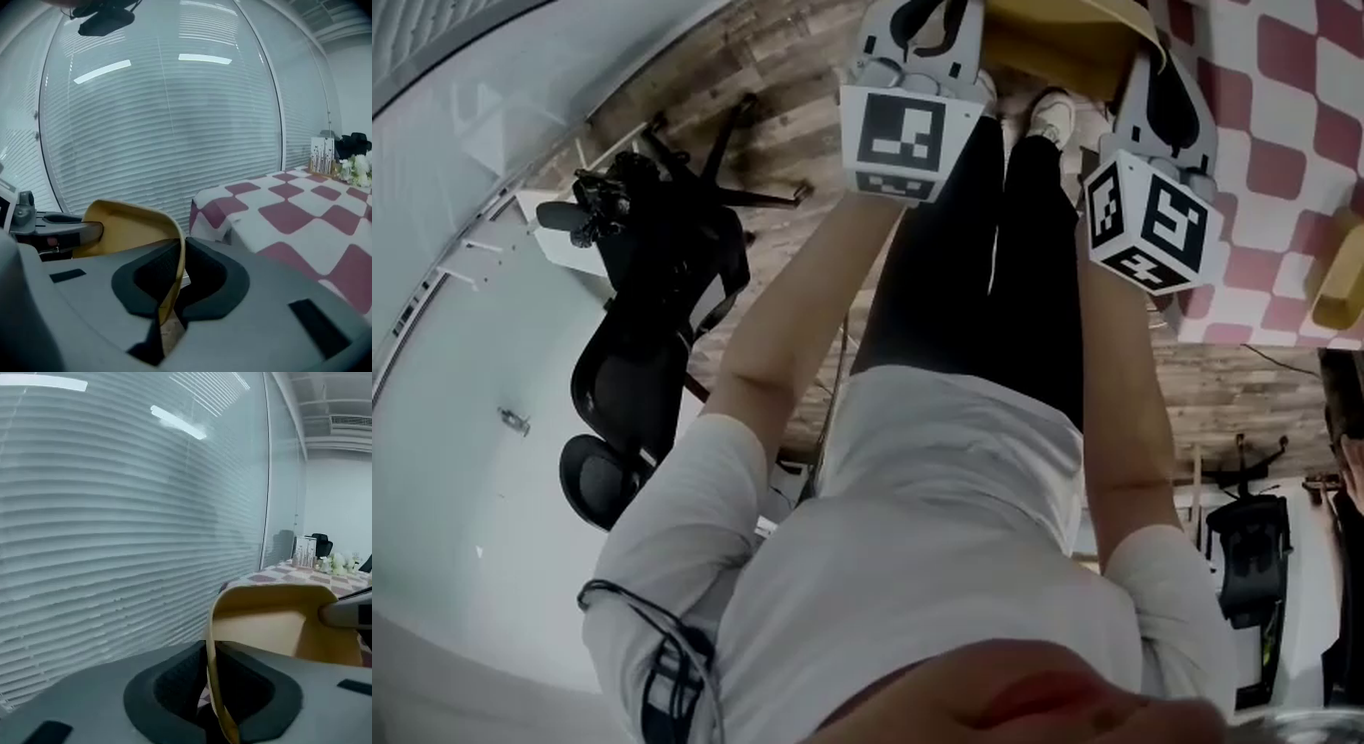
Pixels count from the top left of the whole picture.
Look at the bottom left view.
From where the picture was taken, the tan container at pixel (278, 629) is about 117 mm away.
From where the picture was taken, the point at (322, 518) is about 1825 mm away.
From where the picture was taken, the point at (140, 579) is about 309 mm away.
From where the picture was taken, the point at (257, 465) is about 555 mm away.
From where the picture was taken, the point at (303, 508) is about 1820 mm away.
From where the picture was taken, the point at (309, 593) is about 113 mm away.
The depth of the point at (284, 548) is 1072 mm.
